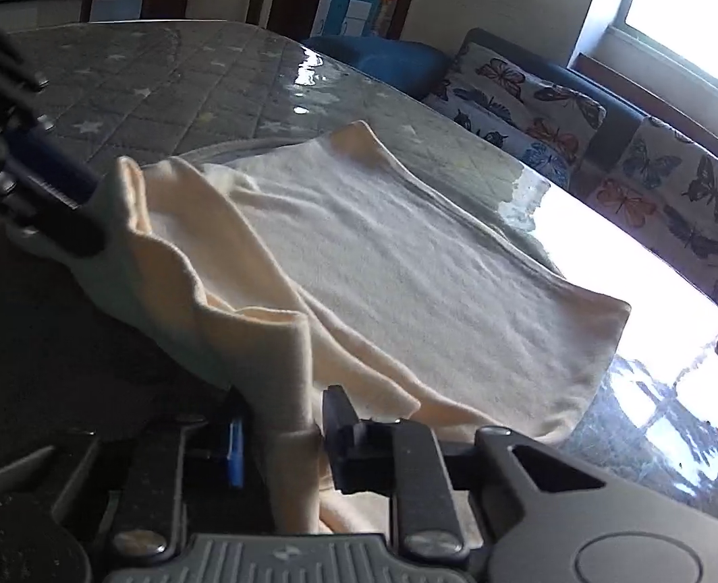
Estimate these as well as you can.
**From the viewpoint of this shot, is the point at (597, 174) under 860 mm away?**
no

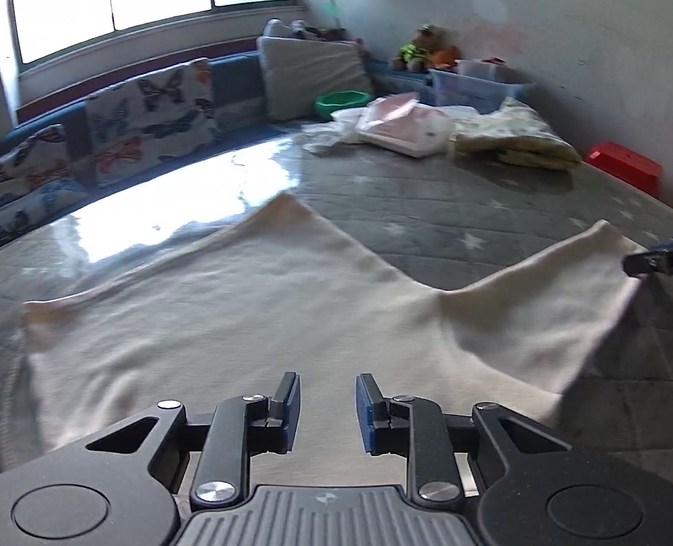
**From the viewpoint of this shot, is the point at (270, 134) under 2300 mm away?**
yes

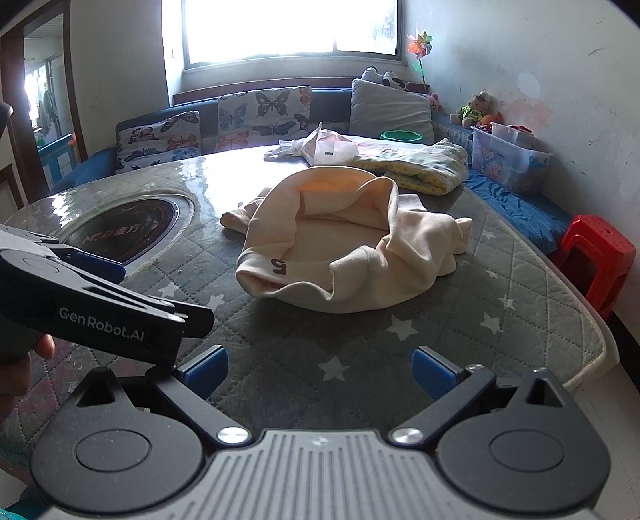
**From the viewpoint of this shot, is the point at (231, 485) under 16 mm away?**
no

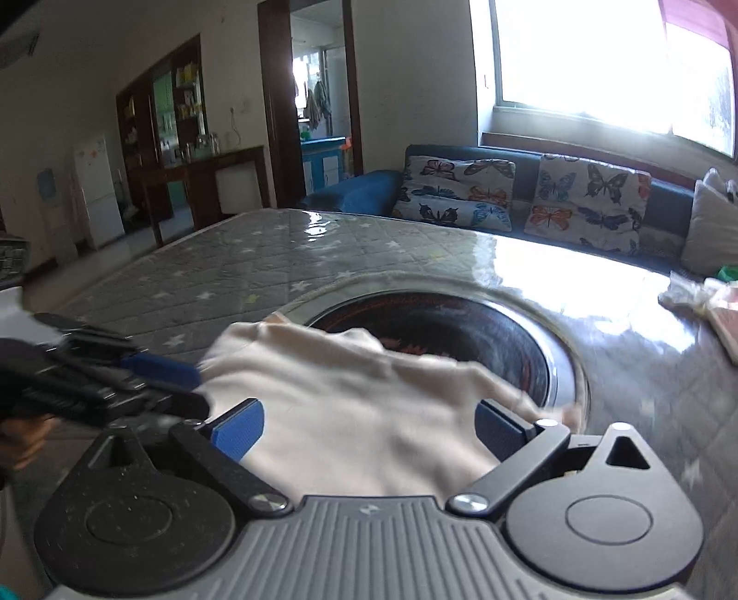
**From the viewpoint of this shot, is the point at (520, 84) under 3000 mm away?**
yes

